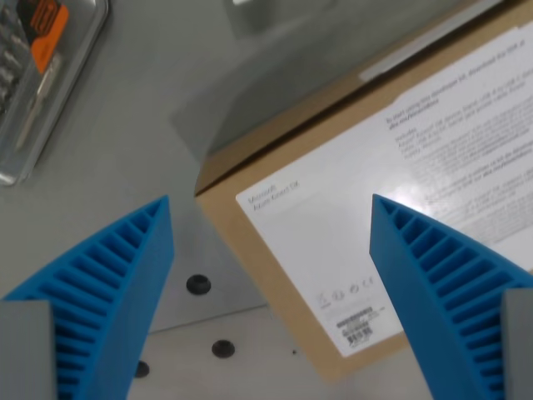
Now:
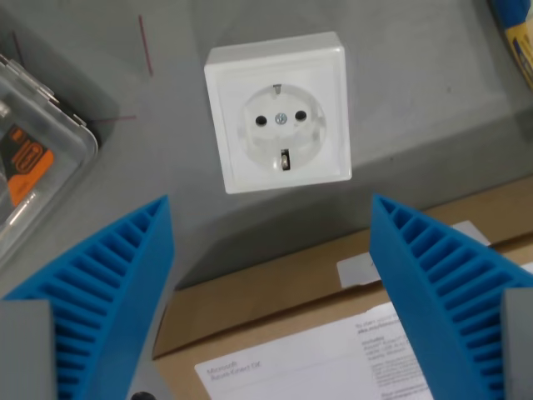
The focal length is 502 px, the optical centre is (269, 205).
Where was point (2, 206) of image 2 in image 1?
[30, 78]
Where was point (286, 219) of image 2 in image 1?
[303, 56]
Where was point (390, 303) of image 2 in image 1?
[416, 86]
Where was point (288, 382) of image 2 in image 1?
[329, 198]
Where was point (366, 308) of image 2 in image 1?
[393, 98]
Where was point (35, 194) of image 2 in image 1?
[58, 58]
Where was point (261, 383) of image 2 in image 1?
[302, 205]
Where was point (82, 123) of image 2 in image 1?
out of view
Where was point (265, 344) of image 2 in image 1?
[299, 159]
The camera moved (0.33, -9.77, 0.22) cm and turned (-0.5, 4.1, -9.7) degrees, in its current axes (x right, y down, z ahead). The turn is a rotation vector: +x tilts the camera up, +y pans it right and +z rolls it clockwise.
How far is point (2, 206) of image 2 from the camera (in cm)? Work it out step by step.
In image 1: (30, 78)
Lens distortion: small
Without the rotation = (30, 78) rotated by (0.5, -4.1, 9.7) degrees = (10, 26)
Disparity in y = 26 - 206 = -180 px
Pixels from centre = 26 - 205 = -179 px
Depth = (focal length * move down - pixels from centre * move ahead) / disparity = (502 * (-9.77) - (-179) * 0.22) / (-180) = (-4904.54 - (-39.38)) / (-180) = -4865.16 / (-180) = 27.0 cm
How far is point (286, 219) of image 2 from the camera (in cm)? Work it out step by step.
In image 1: (303, 56)
Lens distortion: small
Without the rotation = (303, 56) rotated by (0.5, -4.1, 9.7) degrees = (292, 57)
Disparity in y = 57 - 219 = -162 px
Pixels from centre = 57 - 205 = -148 px
Depth = (focal length * move down - pixels from centre * move ahead) / disparity = (502 * (-9.77) - (-148) * 0.22) / (-162) = (-4904.54 - (-32.56)) / (-162) = -4871.98 / (-162) = 30.1 cm
